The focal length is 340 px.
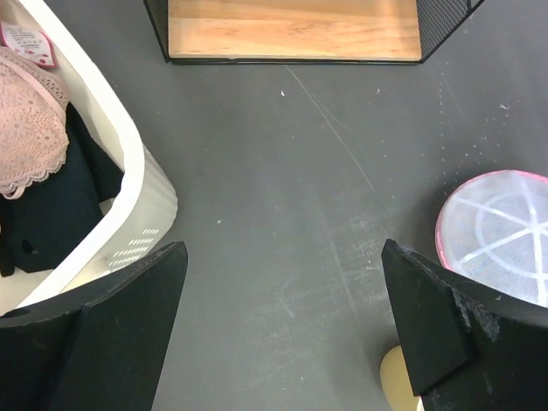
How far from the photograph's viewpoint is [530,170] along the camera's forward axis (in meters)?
0.406

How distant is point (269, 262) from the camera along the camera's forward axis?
365 mm

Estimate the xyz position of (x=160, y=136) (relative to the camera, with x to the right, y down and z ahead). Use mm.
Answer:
(-122, -74, 368)

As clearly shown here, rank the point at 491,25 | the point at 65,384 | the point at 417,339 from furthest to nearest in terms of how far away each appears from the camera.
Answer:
the point at 491,25 → the point at 417,339 → the point at 65,384

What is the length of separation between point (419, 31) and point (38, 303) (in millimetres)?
449

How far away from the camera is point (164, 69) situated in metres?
0.377

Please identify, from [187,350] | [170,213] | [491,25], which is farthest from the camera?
[491,25]

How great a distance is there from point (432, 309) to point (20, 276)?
0.369 meters

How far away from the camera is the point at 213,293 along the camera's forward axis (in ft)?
1.167

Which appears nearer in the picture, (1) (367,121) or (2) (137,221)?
(2) (137,221)

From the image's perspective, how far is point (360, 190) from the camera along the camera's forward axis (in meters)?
0.383

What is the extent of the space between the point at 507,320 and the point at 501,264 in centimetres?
27.9

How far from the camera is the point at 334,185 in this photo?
38.1cm

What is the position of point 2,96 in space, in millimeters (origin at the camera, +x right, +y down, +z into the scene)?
(-205, -82, 258)

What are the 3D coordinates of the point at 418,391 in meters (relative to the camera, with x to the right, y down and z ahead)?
(0.047, 0.060, 0.109)

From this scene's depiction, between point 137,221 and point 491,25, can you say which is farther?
point 491,25

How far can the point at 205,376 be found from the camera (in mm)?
346

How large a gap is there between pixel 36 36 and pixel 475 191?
463 mm

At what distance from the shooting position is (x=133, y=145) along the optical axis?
0.169m

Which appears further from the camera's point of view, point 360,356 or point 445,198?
point 445,198

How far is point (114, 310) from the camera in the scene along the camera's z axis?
0.291 feet

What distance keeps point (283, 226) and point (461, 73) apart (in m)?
0.291

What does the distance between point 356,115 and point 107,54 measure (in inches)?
11.15
